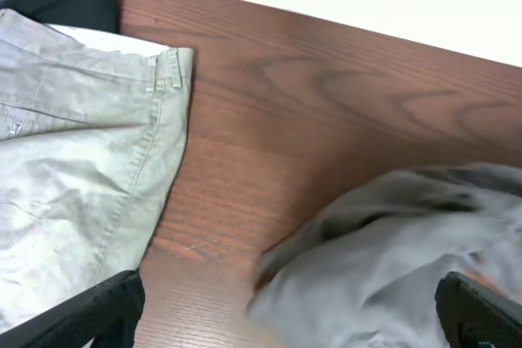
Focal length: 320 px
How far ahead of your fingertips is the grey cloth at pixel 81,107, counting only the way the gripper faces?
Roughly 11.1in ahead of the tips.

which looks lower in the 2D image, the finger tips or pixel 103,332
In the 2D image, pixel 103,332 appears lower than the finger tips.

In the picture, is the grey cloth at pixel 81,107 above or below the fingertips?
The grey cloth at pixel 81,107 appears above the fingertips in the picture.

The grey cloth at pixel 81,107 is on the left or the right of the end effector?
Going by the photo, left.

